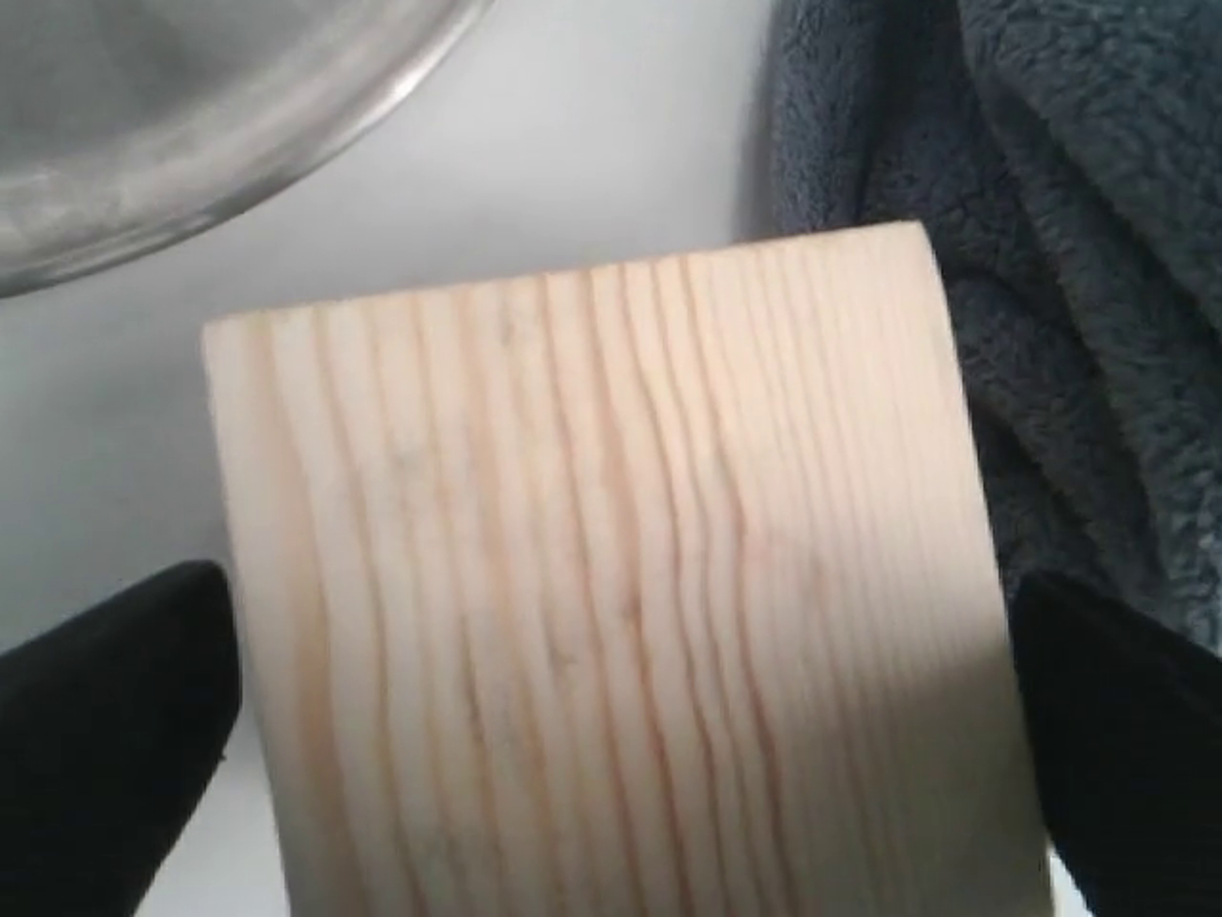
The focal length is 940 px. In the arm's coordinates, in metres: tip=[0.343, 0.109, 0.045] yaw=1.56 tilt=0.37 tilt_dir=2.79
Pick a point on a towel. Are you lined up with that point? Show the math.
Towel: at (1045, 132)
Going straight down, the gripper lands at: (622, 684)
Offset right in the picture ≈ 0.067 m
Offset up in the picture ≈ 0.079 m
Picture right, in the arm's axes = (cos(yaw), sin(yaw)) = (cos(1.56), sin(1.56)) = (0.011, 1.000)
Picture up, in the arm's axes = (-sin(yaw), cos(yaw)) = (-1.000, 0.011)
Move = offset right · picture right + offset up · picture up = 0.067 · (0.011, 1.000) + 0.079 · (-1.000, 0.011) = (-0.078, 0.068) m
New position = tip + move = (0.343, 0.109) + (-0.078, 0.068) = (0.265, 0.177) m
Distance to move = √((-0.078)² + 0.068²) = 0.103 m
Lined up (within 0.02 m)? 0.103 ≥ 0.02, so no
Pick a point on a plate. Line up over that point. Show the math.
Plate: at (155, 115)
Going straight down, the gripper lands at: (622, 684)
Offset right in the picture ≈ -0.075 m
Offset up in the picture ≈ 0.084 m
Picture right, in the arm's axes = (cos(yaw), sin(yaw)) = (cos(1.56), sin(1.56)) = (0.011, 1.000)
Picture up, in the arm's axes = (-sin(yaw), cos(yaw)) = (-1.000, 0.011)
Move = offset right · picture right + offset up · picture up = -0.075 · (0.011, 1.000) + 0.084 · (-1.000, 0.011) = (-0.085, -0.074) m
New position = tip + move = (0.343, 0.109) + (-0.085, -0.074) = (0.258, 0.035) m
Distance to move = √((-0.085)² + (-0.074)²) = 0.113 m
Already lined up (within 0.02 m)? 0.113 ≥ 0.02, so no
